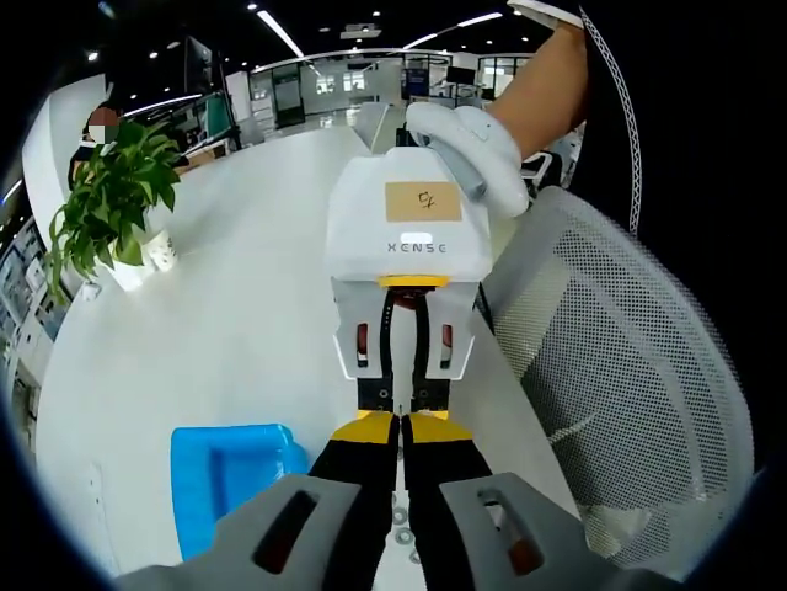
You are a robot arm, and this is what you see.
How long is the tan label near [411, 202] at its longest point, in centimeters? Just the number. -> 2.4
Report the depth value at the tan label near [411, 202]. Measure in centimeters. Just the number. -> 8.1
